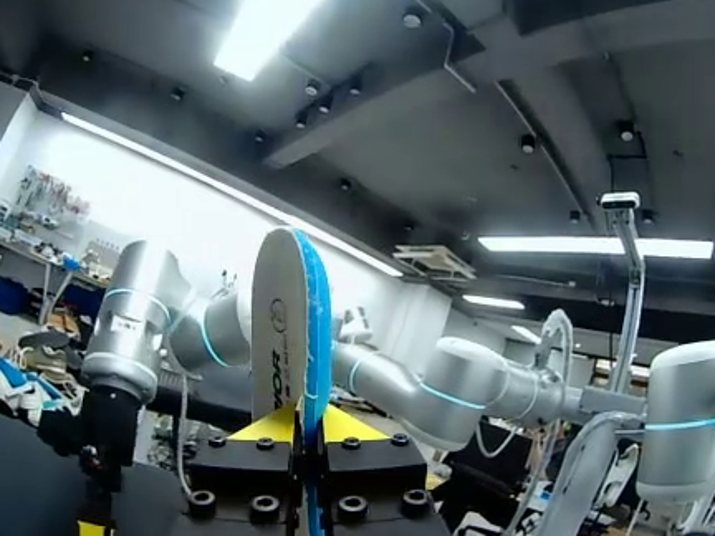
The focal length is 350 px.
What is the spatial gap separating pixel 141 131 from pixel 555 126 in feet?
15.069

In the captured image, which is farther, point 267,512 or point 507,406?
point 507,406

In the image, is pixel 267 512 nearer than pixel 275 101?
Yes

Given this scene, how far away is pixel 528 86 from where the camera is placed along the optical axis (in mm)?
2349

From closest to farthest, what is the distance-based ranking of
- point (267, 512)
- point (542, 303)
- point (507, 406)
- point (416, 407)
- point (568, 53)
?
1. point (267, 512)
2. point (416, 407)
3. point (507, 406)
4. point (568, 53)
5. point (542, 303)

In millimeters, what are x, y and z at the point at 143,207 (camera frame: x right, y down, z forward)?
(-2826, -840, 3992)

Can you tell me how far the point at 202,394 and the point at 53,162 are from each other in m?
4.294

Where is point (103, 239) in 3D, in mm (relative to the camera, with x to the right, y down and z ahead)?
(-3266, -411, 3665)

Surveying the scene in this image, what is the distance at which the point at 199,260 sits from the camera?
4457 mm

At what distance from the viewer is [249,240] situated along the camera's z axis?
487.4cm

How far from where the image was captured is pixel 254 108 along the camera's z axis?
3.762 metres

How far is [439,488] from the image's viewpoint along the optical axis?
178.5 centimetres

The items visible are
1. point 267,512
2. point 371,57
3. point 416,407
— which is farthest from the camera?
point 371,57

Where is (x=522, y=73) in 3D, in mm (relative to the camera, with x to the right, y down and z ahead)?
(1092, -1232, 1813)

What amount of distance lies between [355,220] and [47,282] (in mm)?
4429

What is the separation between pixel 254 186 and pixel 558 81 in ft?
12.553

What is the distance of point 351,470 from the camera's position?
7.2cm

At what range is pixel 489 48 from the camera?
5.703ft

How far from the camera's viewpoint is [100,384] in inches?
11.13

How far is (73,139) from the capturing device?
329.9 centimetres

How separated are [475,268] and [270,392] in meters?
5.767

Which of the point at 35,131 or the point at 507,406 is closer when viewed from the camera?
the point at 507,406

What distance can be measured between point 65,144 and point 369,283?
543.8cm
